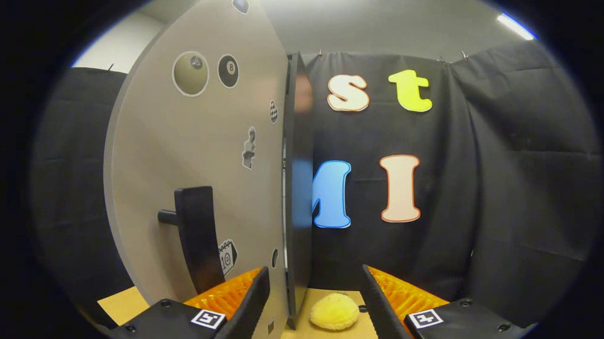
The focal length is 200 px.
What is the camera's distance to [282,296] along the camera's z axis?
384mm

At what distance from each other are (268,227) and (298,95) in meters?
0.34

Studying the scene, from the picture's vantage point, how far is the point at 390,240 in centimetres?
70.7

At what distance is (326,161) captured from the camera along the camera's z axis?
0.78 metres

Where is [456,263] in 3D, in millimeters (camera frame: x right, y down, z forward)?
(681, 454, 572)

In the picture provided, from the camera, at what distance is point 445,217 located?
2.080 feet

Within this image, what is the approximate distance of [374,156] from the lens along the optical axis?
29.90 inches

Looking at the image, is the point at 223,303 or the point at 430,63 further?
the point at 430,63

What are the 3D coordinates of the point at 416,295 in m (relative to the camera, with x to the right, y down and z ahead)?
(0.065, 0.082, 0.076)

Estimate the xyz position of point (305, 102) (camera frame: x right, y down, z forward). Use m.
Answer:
(0.007, -0.223, 0.538)

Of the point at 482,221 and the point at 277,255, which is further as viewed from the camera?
the point at 482,221

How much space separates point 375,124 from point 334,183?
336 millimetres

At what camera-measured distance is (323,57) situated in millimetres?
850

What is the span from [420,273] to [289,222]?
0.71m

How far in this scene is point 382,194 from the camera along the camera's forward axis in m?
0.74

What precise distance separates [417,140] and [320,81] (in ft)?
1.73

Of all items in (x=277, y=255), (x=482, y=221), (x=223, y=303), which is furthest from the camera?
(x=482, y=221)

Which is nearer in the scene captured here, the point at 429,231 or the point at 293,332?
the point at 293,332

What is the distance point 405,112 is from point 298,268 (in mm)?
800

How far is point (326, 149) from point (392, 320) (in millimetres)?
750

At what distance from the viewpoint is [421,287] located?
62.2 centimetres

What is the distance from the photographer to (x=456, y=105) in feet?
2.11

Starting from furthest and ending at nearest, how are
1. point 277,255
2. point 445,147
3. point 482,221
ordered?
point 445,147 > point 482,221 > point 277,255
